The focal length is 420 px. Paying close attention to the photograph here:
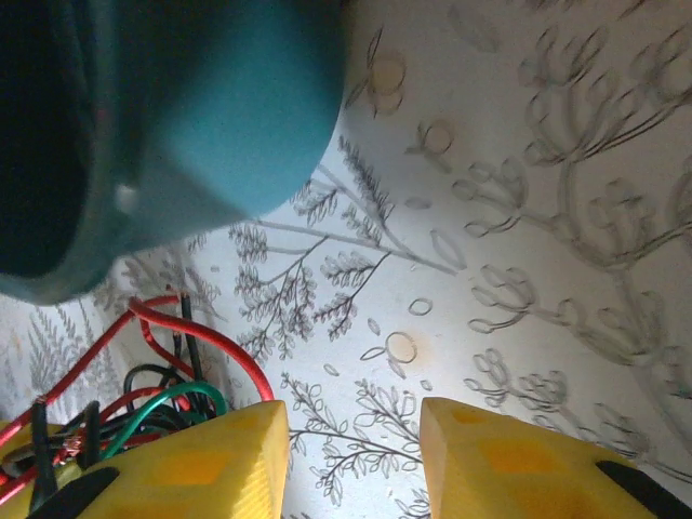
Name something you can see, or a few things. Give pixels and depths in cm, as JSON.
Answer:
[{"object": "table", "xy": [519, 216], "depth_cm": 8.9}]

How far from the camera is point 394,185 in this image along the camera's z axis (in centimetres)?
10.5

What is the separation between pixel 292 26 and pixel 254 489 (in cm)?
8.0

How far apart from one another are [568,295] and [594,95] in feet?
0.128

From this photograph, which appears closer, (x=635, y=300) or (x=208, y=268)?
(x=635, y=300)

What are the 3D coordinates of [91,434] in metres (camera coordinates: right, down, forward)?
(-0.067, 0.046, 0.109)

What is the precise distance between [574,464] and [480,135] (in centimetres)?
6.4

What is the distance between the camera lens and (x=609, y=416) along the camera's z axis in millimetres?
87

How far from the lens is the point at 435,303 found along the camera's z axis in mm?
105

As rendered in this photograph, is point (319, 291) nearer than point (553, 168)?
No

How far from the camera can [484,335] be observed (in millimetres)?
99

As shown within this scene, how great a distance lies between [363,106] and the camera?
0.345 ft

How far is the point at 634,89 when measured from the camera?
73mm

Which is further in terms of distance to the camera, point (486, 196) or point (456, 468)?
point (486, 196)

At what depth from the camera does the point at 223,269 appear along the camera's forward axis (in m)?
0.151

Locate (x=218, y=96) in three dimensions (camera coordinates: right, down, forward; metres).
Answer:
(-0.020, -0.025, 0.064)

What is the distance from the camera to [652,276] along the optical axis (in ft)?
0.254
